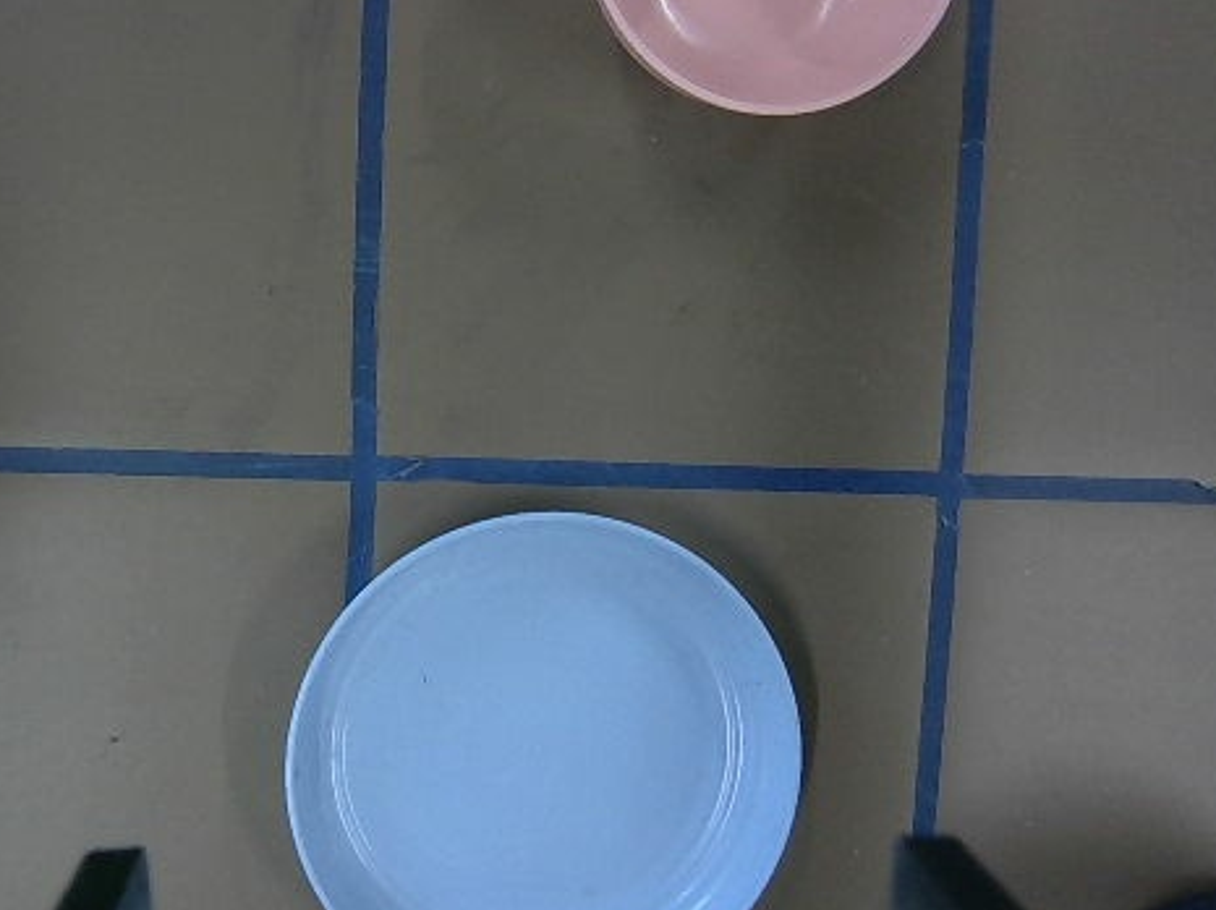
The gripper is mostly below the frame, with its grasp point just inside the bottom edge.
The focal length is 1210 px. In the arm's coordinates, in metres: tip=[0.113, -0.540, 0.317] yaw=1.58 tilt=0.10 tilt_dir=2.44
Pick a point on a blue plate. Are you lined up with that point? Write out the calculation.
Blue plate: pixel (542, 759)
Spot straight below the gripper: (409, 566)
Gap right in the picture: about 0.054 m
Gap up in the picture: about -0.083 m
Picture right, in the arm's axes = (cos(yaw), sin(yaw)) = (cos(1.58), sin(1.58)) = (-0.009, 1.000)
Picture up, in the arm's axes = (-sin(yaw), cos(yaw)) = (-1.000, -0.009)
Move = gap right * picture right + gap up * picture up = 0.054 * (-0.009, 1.000) + (-0.083) * (-1.000, -0.009) = (0.083, 0.055) m
Goal = tip + move = (0.113, -0.540) + (0.083, 0.055) = (0.196, -0.485) m
Length of the move = sqrt(0.083^2 + 0.055^2) = 0.100 m
Lined up (within 0.02 m)? 0.100 >= 0.02, so no
